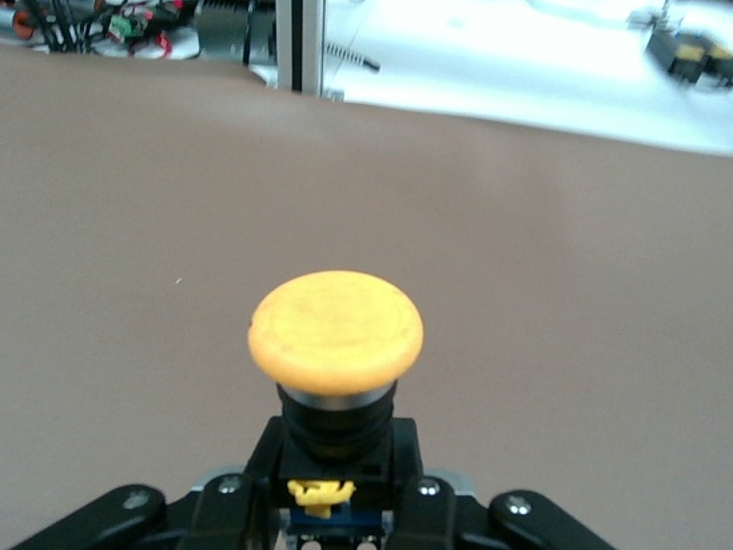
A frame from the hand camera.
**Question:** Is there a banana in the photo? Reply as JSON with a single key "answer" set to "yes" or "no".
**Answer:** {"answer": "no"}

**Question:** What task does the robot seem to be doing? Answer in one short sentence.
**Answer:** The gripper seems to be grasping or handling a push button.

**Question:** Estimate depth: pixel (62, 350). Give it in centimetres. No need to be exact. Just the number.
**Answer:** 28

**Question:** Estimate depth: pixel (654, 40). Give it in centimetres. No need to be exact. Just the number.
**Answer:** 76

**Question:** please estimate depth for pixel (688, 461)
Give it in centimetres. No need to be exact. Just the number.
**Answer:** 26

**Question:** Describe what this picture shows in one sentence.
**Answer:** A black gripper is at a round yellow-topped push button over a plain brownish surface, with wires and other equipment visible along the top edge.

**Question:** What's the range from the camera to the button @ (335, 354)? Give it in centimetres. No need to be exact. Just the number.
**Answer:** 11

